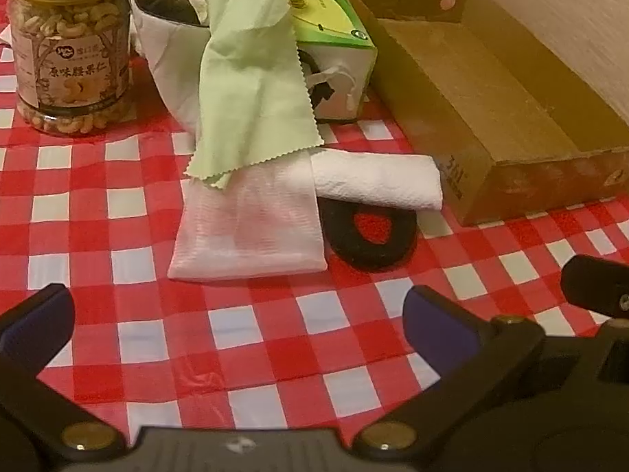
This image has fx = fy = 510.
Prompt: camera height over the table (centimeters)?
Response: Approximately 27.1 cm.

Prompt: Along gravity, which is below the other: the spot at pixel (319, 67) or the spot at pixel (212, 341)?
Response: The spot at pixel (212, 341).

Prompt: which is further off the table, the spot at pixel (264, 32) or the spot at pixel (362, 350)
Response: The spot at pixel (264, 32).

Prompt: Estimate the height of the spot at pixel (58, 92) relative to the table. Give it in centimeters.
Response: Approximately 3.8 cm.

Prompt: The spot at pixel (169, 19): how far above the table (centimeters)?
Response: Approximately 10.4 cm.

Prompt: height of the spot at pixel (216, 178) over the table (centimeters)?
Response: Approximately 4.0 cm.

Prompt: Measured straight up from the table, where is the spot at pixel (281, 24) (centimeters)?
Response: Approximately 10.8 cm.

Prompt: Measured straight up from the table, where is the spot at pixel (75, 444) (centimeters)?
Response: Approximately 20.6 cm.

